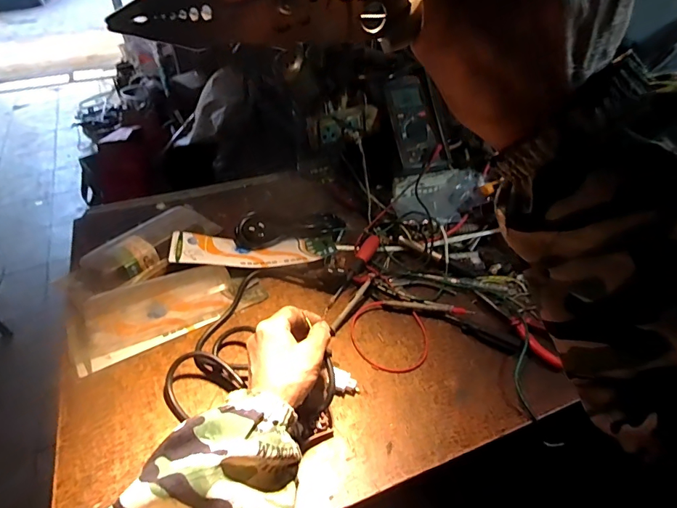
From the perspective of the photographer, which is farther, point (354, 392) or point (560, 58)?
point (354, 392)

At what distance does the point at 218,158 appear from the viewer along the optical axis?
5.981 feet

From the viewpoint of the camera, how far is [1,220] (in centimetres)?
214.4

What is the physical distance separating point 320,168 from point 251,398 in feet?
1.813

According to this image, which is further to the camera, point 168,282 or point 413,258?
point 413,258

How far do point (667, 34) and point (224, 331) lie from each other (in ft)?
3.422

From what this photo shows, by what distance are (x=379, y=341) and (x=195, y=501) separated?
0.961 feet

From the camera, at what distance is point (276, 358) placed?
41.7cm

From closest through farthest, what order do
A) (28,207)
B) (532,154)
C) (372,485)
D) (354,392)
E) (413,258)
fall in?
(532,154), (372,485), (354,392), (413,258), (28,207)

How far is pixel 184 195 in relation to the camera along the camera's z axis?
2.670ft

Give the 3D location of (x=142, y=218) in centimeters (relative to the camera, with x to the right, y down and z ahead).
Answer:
(-35.0, -6.3, 74.8)

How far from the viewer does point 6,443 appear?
124.4 centimetres

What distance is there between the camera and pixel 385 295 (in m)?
0.611

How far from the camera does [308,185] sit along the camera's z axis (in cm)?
83.1

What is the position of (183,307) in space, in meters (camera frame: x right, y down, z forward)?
(-0.213, 0.073, 0.578)

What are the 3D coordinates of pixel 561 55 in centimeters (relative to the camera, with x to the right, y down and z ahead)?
(8.9, -8.0, 16.8)

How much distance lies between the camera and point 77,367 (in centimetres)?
50.4

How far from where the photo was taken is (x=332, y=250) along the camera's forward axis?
659 mm

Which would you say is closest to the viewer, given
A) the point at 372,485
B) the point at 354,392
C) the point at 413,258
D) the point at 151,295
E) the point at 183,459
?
the point at 183,459

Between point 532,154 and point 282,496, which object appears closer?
point 532,154

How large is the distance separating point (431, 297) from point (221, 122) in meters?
1.436

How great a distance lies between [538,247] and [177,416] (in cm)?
41.4

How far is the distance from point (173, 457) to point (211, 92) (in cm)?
175.0
